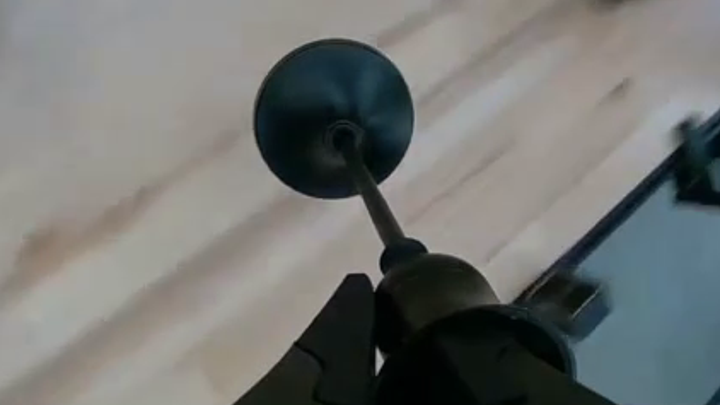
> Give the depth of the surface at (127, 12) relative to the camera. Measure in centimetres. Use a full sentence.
The surface at (127, 12) appears at a camera distance of 28.6 centimetres.
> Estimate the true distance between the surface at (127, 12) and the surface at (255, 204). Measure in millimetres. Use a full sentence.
As the crow flies, the surface at (127, 12) to the surface at (255, 204) is 129 millimetres.
